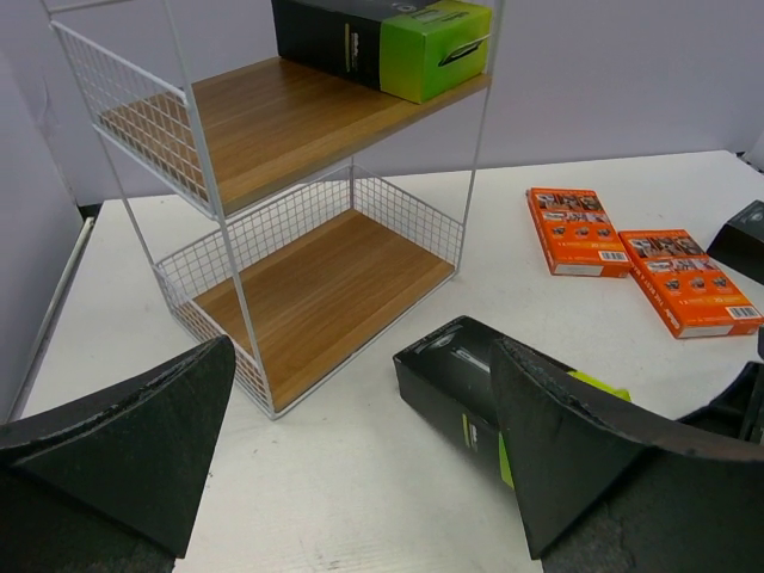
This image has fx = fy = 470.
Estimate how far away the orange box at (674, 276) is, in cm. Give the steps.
Actual size ≈ 17.5 cm
Edge pixels: (634, 231), (726, 334)
Size in pixels = sqrt((726 - 634)^2 + (334 - 231)^2) = 138 px
Depth = focal length * actual size / size in pixels = 470 * 17.5 / 138 = 59.6 cm
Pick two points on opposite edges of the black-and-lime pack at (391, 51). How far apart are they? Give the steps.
Actual size ≈ 20.3 cm
Edge pixels: (278, 51), (487, 51)
Size in pixels = 487 - 278 = 209 px
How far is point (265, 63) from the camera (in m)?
0.457
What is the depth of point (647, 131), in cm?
81.2
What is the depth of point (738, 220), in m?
0.617
